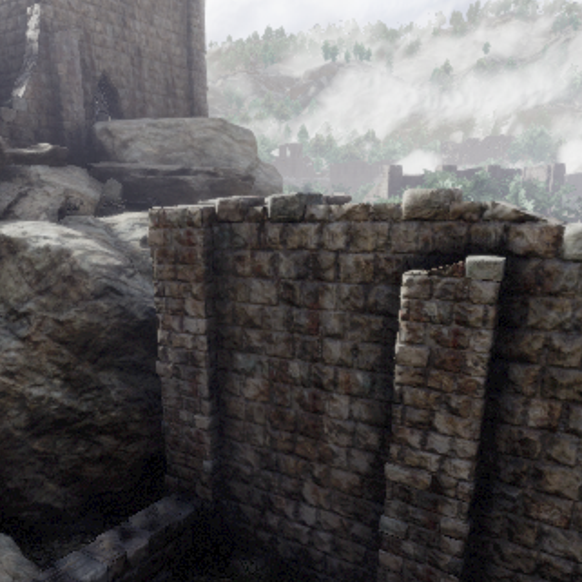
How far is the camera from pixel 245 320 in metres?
10.9

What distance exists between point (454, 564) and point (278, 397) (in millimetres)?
4072

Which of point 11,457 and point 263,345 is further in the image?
point 11,457

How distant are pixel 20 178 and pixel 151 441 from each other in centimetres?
1023

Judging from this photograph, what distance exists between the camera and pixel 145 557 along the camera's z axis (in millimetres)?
10087

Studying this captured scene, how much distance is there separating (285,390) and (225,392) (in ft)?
4.71

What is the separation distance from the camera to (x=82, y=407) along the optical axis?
40.5 ft

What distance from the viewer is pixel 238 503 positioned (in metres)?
11.7

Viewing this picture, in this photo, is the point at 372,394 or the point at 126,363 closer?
the point at 372,394

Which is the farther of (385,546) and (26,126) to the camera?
(26,126)

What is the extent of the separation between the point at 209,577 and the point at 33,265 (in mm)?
7945

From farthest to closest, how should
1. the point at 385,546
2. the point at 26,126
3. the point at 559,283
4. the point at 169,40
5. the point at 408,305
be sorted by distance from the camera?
the point at 169,40
the point at 26,126
the point at 385,546
the point at 408,305
the point at 559,283

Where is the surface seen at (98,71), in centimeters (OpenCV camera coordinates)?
(-822, -902, 2566)

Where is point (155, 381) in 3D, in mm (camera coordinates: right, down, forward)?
(-3173, 2128, 13091)

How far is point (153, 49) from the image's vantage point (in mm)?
28945

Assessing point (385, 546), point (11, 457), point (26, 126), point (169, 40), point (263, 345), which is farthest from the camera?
point (169, 40)

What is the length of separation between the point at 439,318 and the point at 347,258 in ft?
6.02

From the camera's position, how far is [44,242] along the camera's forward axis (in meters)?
13.0

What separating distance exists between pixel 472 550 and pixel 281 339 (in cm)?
471

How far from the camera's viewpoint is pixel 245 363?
11.0 m

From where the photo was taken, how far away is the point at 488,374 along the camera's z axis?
8572 millimetres

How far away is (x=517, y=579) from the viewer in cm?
893

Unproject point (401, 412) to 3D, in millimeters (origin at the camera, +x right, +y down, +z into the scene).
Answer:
(1697, 1936, 9139)
